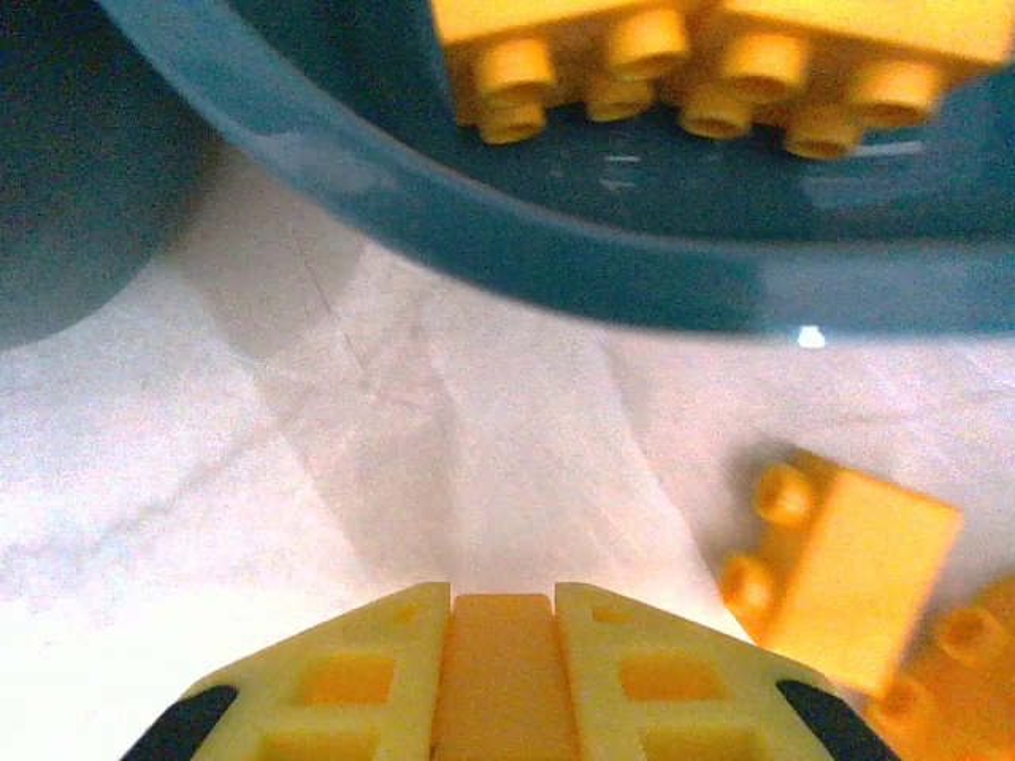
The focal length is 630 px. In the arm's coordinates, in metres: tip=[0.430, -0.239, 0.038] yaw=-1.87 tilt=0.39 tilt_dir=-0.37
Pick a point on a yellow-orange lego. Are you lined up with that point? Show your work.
Yellow-orange lego: at (505, 676)
Going straight down, the gripper lands at: (503, 618)
Error right in the picture ≈ -0.001 m
Error up in the picture ≈ 0.005 m (as if seen from straight overhead; perspective puts the point's pixel below the landing spot)
Picture right, in the arm's axes = (cos(yaw), sin(yaw)) = (cos(-1.87), sin(-1.87)) = (-0.295, -0.956)
Picture up, in the arm's axes = (-sin(yaw), cos(yaw)) = (0.956, -0.295)
Move = error right * picture right + error up * picture up = -0.001 * (-0.295, -0.956) + 0.005 * (0.956, -0.295) = (0.005, -0.001) m
Target = tip + move = (0.430, -0.239) + (0.005, -0.001) = (0.435, -0.240) m
Distance to move = sqrt(0.005^2 + (-0.001)^2) = 0.005 m
Lined up (within 0.02 m)? 0.005 < 0.02, so yes
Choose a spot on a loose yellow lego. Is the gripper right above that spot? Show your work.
Loose yellow lego: at (839, 563)
Going straight down, the gripper lands at: (503, 618)
Error right in the picture ≈ 0.050 m
Error up in the picture ≈ 0.008 m
Picture right, in the arm's axes = (cos(yaw), sin(yaw)) = (cos(-1.87), sin(-1.87)) = (-0.295, -0.956)
Picture up, in the arm's axes = (-sin(yaw), cos(yaw)) = (0.956, -0.295)
Move = error right * picture right + error up * picture up = 0.050 * (-0.295, -0.956) + 0.008 * (0.956, -0.295) = (-0.007, -0.050) m
Target = tip + move = (0.430, -0.239) + (-0.007, -0.050) = (0.423, -0.289) m
Distance to move = sqrt((-0.007)^2 + (-0.050)^2) = 0.050 m
Lined up (within 0.02 m)? 0.050 >= 0.02, so no
